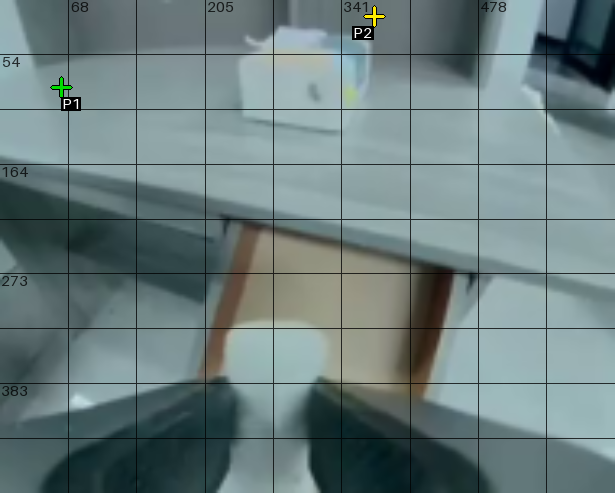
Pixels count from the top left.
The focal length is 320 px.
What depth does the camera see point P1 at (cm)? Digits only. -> 36.7
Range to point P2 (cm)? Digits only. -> 43.1
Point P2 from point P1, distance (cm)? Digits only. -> 49.9
